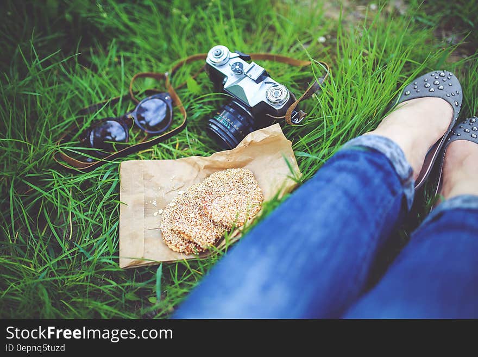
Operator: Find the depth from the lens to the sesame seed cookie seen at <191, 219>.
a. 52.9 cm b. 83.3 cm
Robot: a
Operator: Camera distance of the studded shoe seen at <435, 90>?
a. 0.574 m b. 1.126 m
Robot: a
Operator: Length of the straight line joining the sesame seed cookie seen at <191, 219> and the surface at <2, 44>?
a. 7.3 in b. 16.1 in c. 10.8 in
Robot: b
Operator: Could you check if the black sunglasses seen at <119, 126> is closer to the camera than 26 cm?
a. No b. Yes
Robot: a
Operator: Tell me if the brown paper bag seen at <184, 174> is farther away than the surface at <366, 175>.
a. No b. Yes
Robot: b
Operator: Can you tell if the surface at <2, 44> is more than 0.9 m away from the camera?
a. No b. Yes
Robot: a
